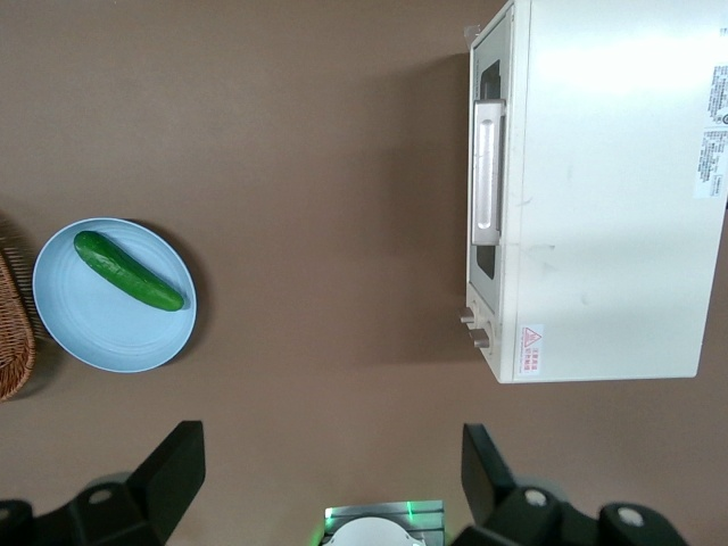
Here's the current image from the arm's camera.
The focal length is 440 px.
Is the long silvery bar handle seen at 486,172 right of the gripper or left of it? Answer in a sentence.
Horizontally, the long silvery bar handle seen at 486,172 is offset from the gripper to the right.
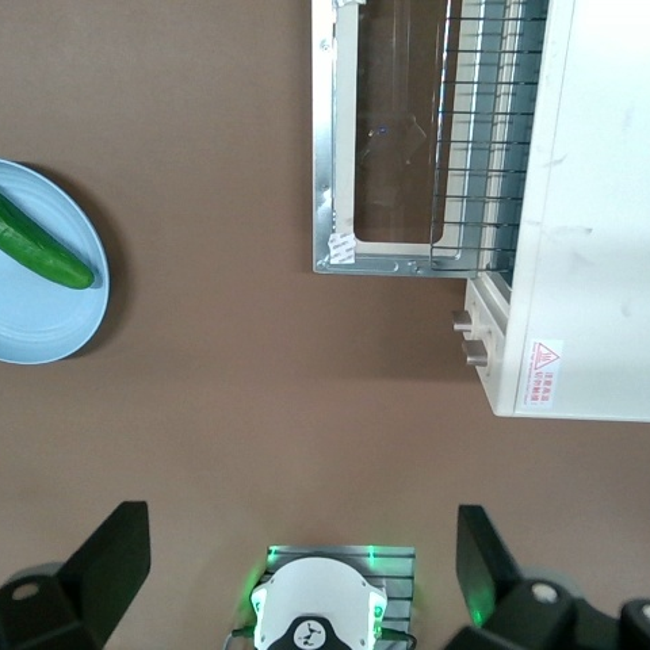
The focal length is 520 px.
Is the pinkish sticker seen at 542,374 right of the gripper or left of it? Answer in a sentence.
Horizontally, the pinkish sticker seen at 542,374 is offset from the gripper to the right.
